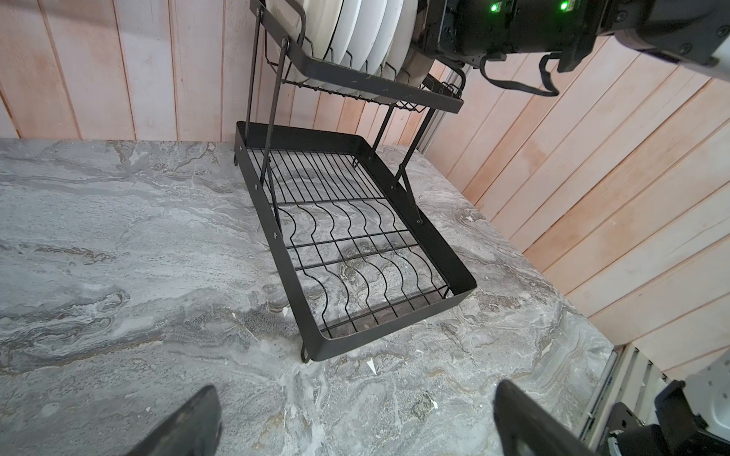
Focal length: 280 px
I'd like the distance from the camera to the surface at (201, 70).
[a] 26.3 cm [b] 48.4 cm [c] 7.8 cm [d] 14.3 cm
[b] 48.4 cm
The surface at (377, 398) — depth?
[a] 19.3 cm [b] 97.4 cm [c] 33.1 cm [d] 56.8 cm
[c] 33.1 cm
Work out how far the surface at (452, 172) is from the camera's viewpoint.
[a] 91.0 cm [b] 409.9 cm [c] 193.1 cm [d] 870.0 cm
[a] 91.0 cm
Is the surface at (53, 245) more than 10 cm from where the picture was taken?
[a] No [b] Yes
[b] Yes
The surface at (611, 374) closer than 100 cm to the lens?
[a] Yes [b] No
[a] Yes
